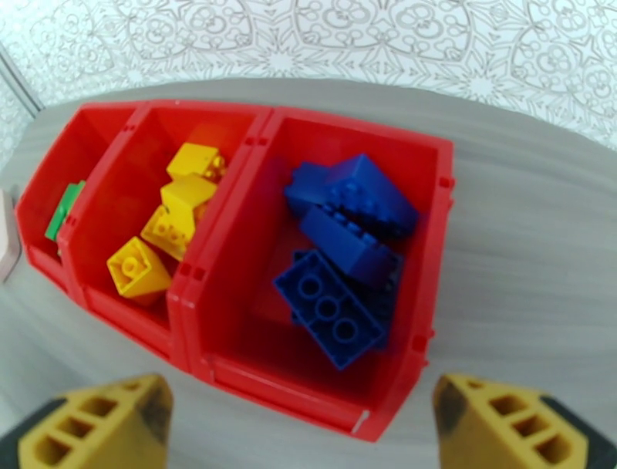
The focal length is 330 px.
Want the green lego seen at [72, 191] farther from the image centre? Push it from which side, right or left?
right
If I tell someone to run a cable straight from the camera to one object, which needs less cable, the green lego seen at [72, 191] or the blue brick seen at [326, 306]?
the blue brick
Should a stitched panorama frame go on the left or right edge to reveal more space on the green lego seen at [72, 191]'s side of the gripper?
left
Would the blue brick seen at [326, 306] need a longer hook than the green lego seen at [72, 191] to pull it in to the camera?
no
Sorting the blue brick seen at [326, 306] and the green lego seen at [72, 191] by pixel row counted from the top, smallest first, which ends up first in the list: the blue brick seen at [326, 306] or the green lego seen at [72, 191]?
the green lego
